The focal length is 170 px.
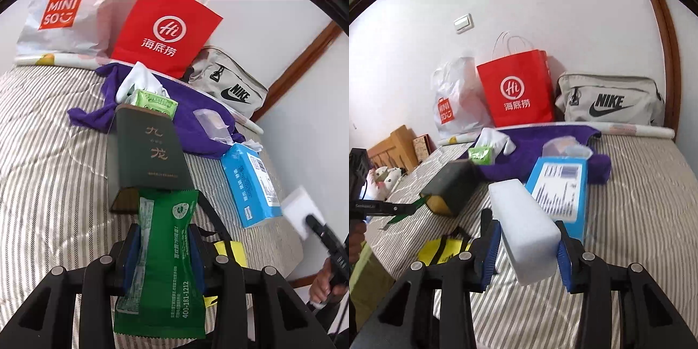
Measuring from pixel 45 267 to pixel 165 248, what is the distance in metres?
0.121

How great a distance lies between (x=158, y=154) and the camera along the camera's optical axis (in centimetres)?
16.4

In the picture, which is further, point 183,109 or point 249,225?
point 183,109

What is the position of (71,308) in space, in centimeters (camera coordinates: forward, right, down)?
(4.7, -4.8, 6.3)

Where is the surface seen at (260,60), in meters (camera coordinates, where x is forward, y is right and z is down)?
(0.526, 0.386, -0.510)

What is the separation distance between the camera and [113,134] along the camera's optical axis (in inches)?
7.02

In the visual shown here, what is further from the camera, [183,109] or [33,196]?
[183,109]

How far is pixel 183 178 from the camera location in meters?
0.165

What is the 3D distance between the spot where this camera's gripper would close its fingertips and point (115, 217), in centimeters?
7.1

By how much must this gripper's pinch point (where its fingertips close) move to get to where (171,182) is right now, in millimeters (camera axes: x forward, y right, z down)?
(27, 6, -37)

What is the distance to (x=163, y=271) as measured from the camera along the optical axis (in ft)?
0.308

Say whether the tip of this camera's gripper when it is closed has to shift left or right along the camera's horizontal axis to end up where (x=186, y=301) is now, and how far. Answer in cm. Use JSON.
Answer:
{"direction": "right", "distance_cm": 1.8}

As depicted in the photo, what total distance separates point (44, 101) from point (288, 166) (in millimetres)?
860

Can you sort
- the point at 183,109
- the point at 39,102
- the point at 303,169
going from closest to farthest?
1. the point at 39,102
2. the point at 183,109
3. the point at 303,169

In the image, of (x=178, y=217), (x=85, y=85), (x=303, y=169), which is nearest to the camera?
(x=178, y=217)

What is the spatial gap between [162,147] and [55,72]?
0.327 meters

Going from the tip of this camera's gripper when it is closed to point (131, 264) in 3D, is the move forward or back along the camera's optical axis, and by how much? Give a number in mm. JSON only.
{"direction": "back", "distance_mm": 46}

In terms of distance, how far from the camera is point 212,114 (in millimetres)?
405

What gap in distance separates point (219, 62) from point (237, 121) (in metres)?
0.229

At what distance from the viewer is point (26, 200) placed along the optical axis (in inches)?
4.80

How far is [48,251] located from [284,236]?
502 millimetres

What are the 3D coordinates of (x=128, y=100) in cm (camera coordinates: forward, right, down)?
(25.4, -7.7, -12.8)

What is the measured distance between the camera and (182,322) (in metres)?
0.066

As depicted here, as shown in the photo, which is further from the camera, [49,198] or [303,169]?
[303,169]

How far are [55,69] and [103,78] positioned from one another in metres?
0.126

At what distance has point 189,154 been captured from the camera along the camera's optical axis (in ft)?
0.984

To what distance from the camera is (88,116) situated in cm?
18.7
